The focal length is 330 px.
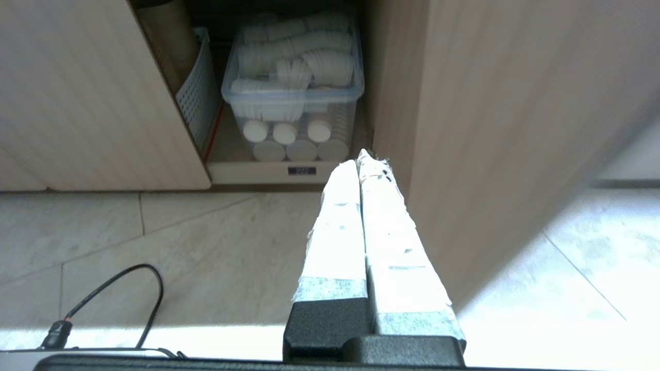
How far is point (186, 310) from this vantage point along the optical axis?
720 millimetres

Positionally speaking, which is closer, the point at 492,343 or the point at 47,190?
the point at 492,343

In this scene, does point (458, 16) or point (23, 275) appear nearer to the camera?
point (458, 16)

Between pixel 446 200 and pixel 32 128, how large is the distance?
0.83m

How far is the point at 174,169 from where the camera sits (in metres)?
0.80

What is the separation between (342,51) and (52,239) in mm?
867

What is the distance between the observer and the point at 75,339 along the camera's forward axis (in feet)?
2.22

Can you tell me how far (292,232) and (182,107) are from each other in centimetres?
38.9

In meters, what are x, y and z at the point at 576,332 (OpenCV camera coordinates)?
(0.517, 0.306, 0.691)

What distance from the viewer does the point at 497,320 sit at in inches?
27.91

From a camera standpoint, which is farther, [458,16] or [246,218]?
[246,218]

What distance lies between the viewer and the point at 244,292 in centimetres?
74.6

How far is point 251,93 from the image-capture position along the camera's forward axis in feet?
2.29

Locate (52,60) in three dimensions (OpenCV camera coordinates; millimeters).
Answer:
(-479, -219, 563)

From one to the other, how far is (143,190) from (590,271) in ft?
3.81

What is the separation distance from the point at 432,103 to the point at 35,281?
937 millimetres

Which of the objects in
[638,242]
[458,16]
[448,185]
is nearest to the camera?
[458,16]

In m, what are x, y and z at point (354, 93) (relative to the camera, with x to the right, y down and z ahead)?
(0.048, -0.195, 0.687)

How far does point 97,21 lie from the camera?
0.51 meters

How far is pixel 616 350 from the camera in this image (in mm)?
668

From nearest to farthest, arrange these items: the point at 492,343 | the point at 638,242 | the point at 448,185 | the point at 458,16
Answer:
the point at 458,16 → the point at 448,185 → the point at 492,343 → the point at 638,242

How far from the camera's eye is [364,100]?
2.804 feet

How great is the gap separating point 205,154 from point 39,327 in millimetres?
514
